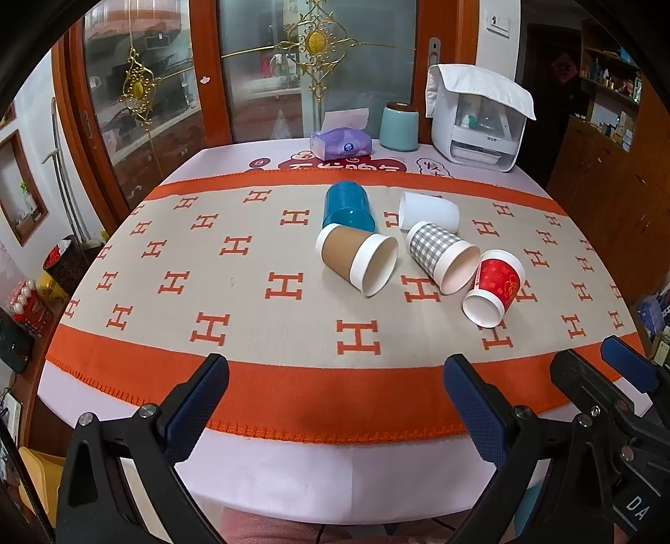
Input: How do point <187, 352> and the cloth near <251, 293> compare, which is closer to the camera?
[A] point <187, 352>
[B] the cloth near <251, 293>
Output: A
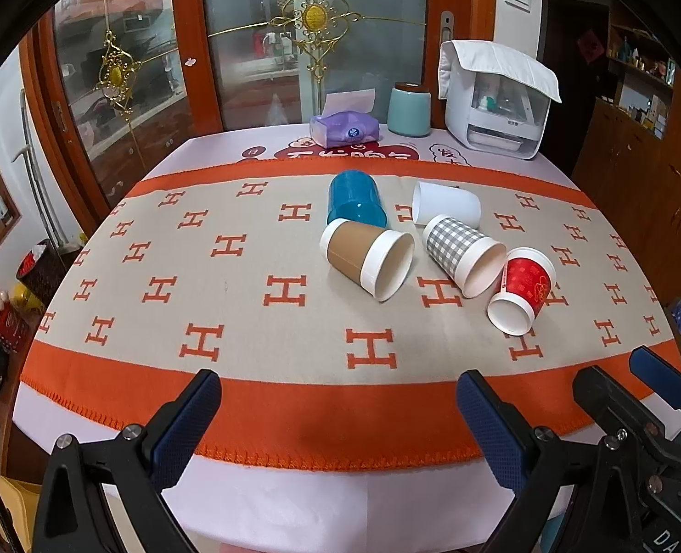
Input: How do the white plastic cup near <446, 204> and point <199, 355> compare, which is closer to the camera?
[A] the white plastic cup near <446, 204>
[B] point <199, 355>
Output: B
